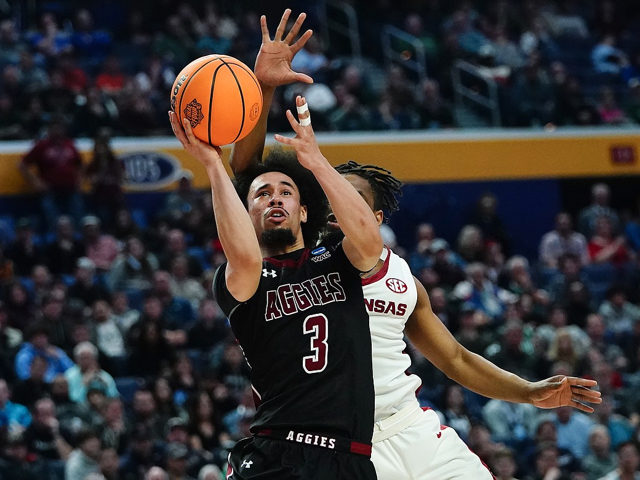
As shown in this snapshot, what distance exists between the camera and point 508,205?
1823 cm

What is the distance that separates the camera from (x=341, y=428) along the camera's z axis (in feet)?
14.8

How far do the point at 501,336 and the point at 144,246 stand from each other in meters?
4.49

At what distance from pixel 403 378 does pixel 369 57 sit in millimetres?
14021

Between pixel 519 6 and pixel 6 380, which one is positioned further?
pixel 519 6

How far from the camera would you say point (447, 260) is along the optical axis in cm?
1393

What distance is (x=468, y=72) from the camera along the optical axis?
17.9 metres

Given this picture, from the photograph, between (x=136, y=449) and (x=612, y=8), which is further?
(x=612, y=8)

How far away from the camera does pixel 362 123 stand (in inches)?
658

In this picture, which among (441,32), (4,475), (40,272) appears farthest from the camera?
(441,32)

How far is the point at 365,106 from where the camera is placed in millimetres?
17066

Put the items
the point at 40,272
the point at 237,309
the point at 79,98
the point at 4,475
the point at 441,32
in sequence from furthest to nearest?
1. the point at 441,32
2. the point at 79,98
3. the point at 40,272
4. the point at 4,475
5. the point at 237,309

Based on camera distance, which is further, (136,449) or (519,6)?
(519,6)

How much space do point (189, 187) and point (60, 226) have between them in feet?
7.18

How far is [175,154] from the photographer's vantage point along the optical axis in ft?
51.2

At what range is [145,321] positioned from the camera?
11179 millimetres

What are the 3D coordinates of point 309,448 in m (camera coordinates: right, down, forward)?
(-0.04, 0.89, 4.48)

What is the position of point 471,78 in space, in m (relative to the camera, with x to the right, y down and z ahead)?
(2.57, -2.75, 18.00)

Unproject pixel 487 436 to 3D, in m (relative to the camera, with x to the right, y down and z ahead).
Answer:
(1.65, 1.94, 10.41)

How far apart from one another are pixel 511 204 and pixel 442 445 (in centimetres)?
1362

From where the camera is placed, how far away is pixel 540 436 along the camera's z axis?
10.8m

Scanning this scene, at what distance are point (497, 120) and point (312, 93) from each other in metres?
3.52

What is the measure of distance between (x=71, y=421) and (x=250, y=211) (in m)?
5.59
